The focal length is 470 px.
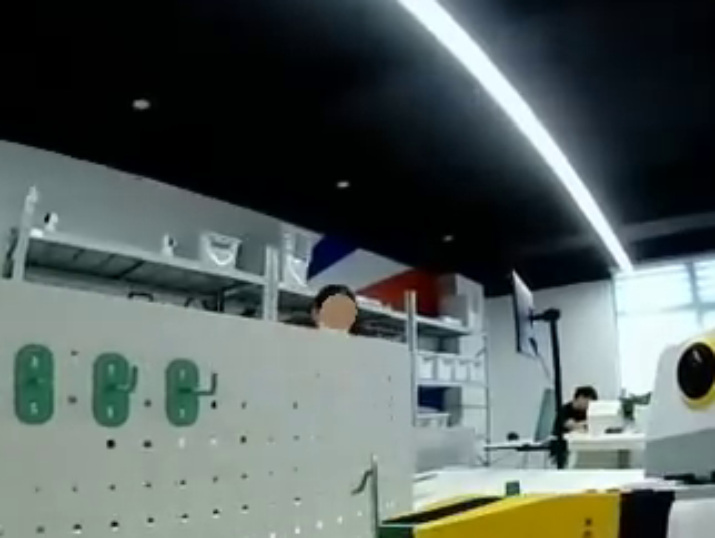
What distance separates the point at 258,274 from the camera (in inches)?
121.64

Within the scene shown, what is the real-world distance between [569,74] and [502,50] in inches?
19.05

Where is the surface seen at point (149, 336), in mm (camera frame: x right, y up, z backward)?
(-133, -40, -279)

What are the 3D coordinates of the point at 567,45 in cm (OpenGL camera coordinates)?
(114.9, 130.0, -224.8)

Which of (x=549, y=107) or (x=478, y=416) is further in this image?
(x=478, y=416)

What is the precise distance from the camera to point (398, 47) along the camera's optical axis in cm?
231.7

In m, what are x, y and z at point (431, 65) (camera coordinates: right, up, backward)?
(0.408, 1.160, -2.464)

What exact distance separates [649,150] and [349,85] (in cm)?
237.2

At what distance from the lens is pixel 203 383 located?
0.301m

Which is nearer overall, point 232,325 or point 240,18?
point 232,325

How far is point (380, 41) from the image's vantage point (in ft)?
7.426

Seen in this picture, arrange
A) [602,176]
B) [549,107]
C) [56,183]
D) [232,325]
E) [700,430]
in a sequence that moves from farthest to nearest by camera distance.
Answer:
[602,176] → [549,107] → [56,183] → [232,325] → [700,430]

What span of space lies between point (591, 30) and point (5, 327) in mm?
2749

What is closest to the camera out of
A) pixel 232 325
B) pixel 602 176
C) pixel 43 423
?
pixel 43 423

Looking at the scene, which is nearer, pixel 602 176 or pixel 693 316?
pixel 602 176

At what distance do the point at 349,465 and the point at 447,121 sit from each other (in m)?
2.881

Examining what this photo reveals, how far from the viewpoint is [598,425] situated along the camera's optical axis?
11.029 ft

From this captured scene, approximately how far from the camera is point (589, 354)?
535.9 centimetres

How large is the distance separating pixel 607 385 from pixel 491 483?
14.709 feet

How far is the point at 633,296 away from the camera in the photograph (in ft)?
17.587

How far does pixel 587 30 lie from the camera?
2106 mm

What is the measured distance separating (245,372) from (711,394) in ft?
0.961

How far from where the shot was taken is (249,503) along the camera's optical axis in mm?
305
